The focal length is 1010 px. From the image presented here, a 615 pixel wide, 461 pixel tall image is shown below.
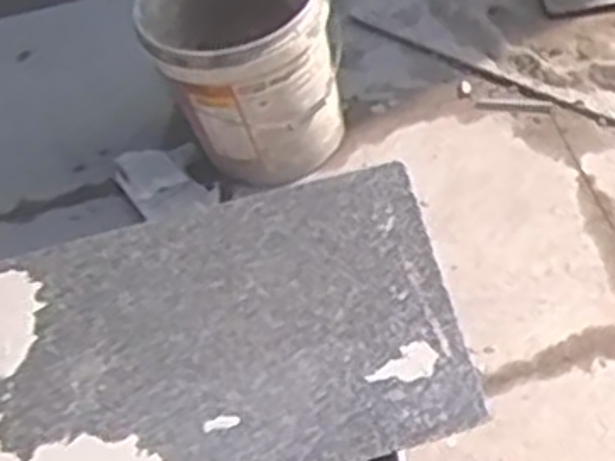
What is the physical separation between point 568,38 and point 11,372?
1476 millimetres

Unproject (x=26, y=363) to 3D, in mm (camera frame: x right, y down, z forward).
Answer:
(-155, 74, 607)

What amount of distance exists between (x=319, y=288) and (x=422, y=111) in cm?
123.5

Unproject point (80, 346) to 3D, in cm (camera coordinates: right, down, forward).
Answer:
(-12.6, 6.6, 60.8)

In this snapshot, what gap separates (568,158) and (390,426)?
4.020ft

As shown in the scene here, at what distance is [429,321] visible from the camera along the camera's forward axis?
0.573m

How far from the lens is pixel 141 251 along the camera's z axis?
0.646 meters

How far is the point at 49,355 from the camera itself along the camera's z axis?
1.992 ft

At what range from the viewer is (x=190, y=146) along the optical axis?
1802 mm

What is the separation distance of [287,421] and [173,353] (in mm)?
84

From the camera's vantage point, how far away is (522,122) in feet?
5.702

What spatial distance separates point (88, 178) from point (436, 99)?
62.0 cm

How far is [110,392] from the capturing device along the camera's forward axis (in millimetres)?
584

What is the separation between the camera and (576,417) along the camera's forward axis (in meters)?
1.350

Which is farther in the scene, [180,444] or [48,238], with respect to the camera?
[48,238]

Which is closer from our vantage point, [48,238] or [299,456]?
[299,456]

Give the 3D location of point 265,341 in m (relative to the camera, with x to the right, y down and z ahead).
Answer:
(-0.022, 0.063, 0.586)

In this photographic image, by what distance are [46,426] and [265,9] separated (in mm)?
1317

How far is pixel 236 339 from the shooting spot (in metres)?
0.591

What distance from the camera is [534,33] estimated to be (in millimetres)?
1877

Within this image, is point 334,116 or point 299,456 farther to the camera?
point 334,116
